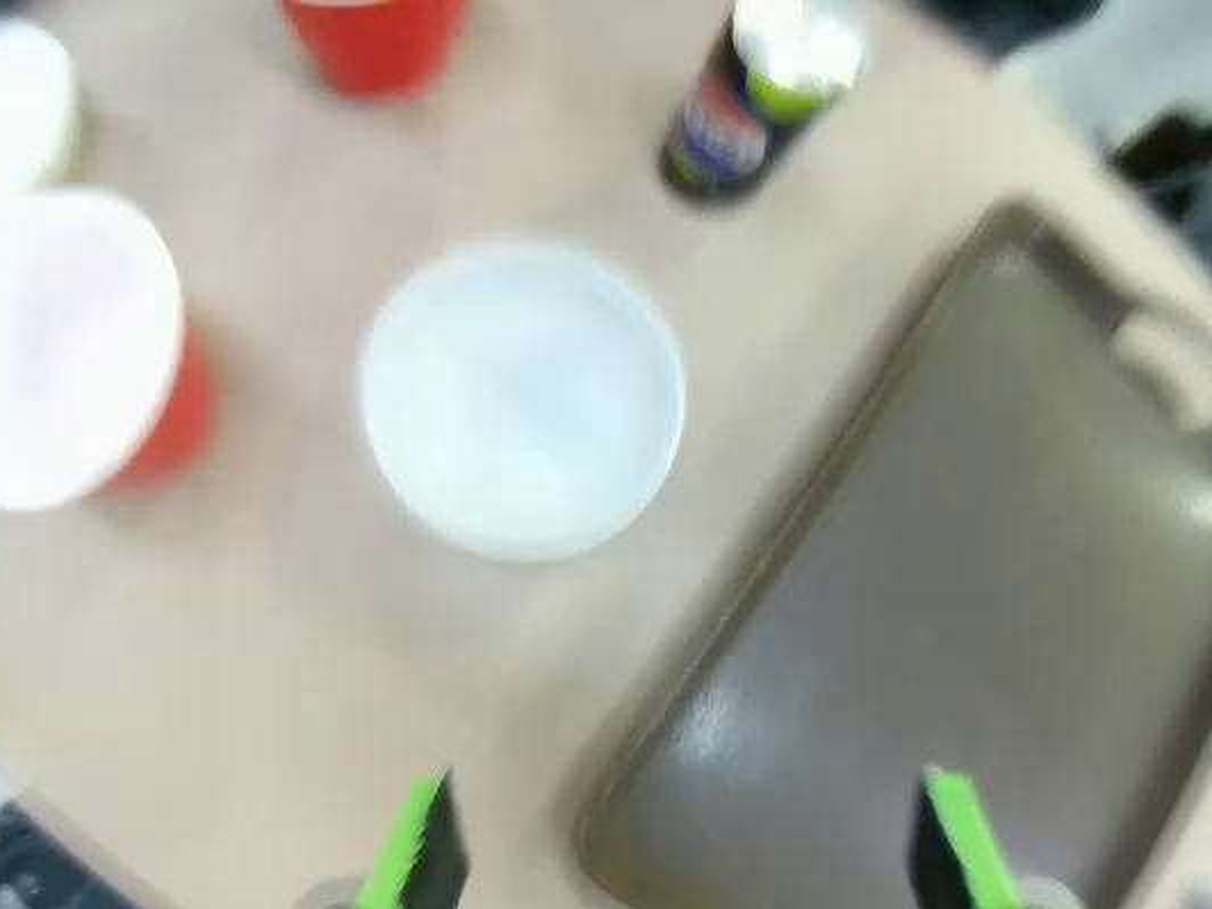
Q: Do you know how wide the bowl at (520, 397) is? (Unit: cm)
A: 13.4 cm
Q: Distance of the tray at (1010, 593) from the lens? (Unit: cm)
A: 37.8 cm
Q: How far into the scene is the bowl at (520, 397), counting from the camera? (Unit: cm)
A: 33.0 cm
